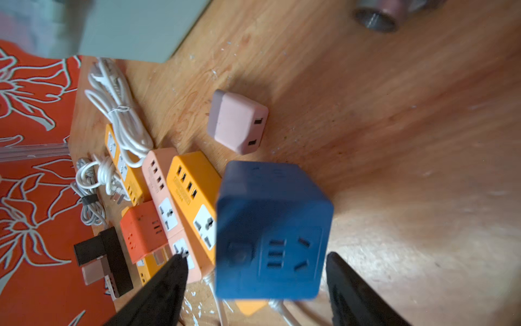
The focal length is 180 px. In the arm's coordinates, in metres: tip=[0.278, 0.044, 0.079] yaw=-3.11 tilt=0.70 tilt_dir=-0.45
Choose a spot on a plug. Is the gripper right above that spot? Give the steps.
Plug: at (237, 117)
Spot straight below the gripper: (256, 263)
Offset right in the picture ≈ -0.051 m
Offset up in the picture ≈ 0.073 m
Picture right, in the arm's axes = (cos(yaw), sin(yaw)) = (cos(-3.11), sin(-3.11)) = (-1.000, -0.032)
Picture up, in the arm's axes = (-sin(yaw), cos(yaw)) = (0.032, -1.000)
Move = offset right × picture right + offset up × picture up = -0.051 × (-1.000, -0.032) + 0.073 × (0.032, -1.000) = (0.053, -0.071) m
Goal = tip + move = (0.278, 0.044) + (0.053, -0.071) = (0.331, -0.027) m
Distance to move = √(0.053² + (-0.071)²) = 0.089 m
Lined up (within 0.02 m)? 0.089 ≥ 0.02, so no
